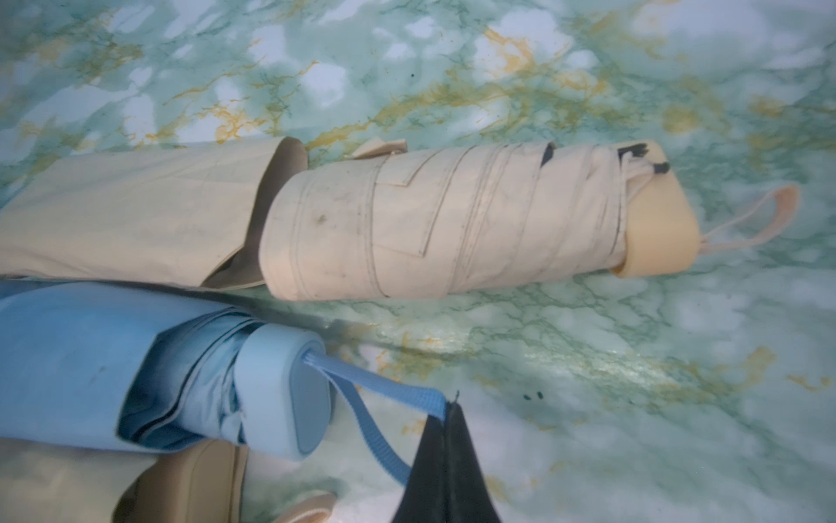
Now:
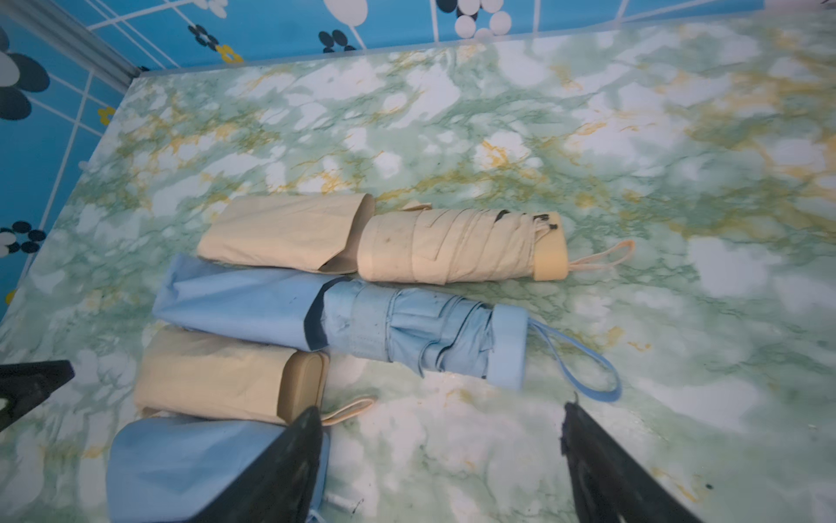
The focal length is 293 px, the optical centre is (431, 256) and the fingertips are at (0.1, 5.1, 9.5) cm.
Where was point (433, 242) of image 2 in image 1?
[416, 219]
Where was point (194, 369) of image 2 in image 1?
out of view
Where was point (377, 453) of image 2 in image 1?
out of view
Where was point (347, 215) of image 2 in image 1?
[249, 179]
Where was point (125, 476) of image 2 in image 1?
out of view
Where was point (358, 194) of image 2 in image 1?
[273, 139]
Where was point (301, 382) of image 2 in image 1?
[184, 498]
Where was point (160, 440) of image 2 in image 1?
out of view
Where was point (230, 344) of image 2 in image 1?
[30, 447]
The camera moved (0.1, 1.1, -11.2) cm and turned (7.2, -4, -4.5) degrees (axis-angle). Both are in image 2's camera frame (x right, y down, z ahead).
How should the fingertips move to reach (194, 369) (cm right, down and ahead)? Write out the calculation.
Same point in image 1: out of view, so can't triangulate
Depth ≈ 22.7 cm
Right of the camera ≈ -18.5 cm
Down from the camera ≈ 8.2 cm
Offset = (right, down, depth) − fingertips = (-18.5, 8.2, 22.7) − (0.1, 5.1, 9.5) = (-18.6, 3.1, 13.2) cm
Between the fingers? no
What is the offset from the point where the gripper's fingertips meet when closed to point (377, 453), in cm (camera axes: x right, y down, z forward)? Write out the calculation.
Same point in image 1: out of view, so can't triangulate
Depth ≈ 22.1 cm
Right of the camera ≈ -4.1 cm
Down from the camera ≈ 13.9 cm
Offset = (right, down, depth) − fingertips = (-4.1, 13.9, 22.1) − (0.1, 5.1, 9.5) = (-4.2, 8.8, 12.6) cm
Between the fingers? no
